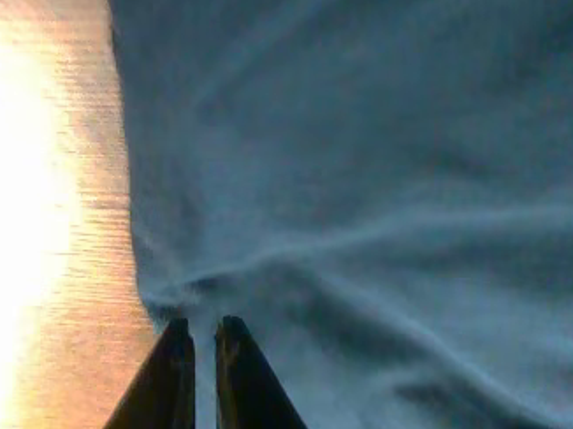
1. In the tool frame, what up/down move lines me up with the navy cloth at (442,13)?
up by 4.7 centimetres
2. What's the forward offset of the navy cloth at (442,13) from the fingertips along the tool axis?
3.8 centimetres
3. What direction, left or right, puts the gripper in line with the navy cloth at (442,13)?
right
